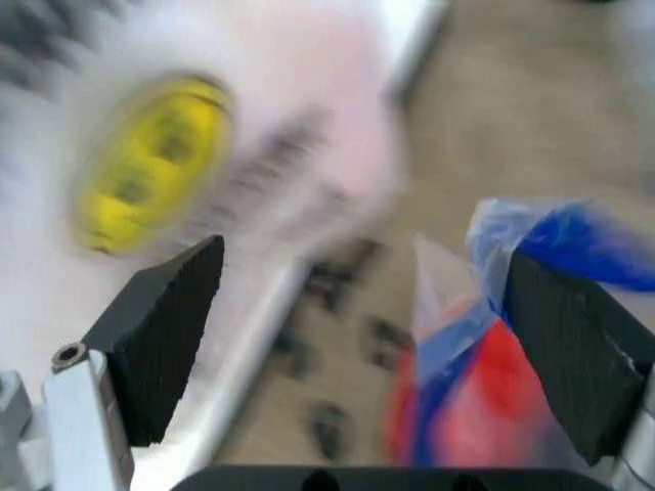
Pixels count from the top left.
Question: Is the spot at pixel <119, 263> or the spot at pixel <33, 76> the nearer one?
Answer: spot at pixel <33, 76>

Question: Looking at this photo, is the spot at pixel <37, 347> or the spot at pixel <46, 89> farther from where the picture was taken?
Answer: spot at pixel <37, 347>

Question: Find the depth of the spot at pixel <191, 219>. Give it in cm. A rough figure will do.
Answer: 24

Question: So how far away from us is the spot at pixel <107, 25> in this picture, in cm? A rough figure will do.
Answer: 16

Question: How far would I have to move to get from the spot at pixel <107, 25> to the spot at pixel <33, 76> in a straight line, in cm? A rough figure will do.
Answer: 4

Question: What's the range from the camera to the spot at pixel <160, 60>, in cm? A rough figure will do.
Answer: 18

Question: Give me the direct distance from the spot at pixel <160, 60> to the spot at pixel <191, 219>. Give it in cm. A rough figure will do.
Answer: 8

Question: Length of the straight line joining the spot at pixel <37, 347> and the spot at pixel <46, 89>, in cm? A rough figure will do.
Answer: 11

